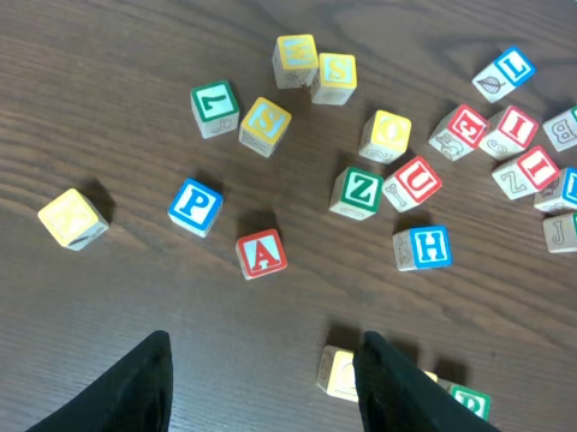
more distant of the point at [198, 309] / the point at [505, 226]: the point at [505, 226]
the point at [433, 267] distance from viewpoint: 29.9cm
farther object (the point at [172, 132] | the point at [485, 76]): the point at [485, 76]
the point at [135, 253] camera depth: 28.9cm
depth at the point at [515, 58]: 35.2cm
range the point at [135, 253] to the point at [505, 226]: 31.1cm
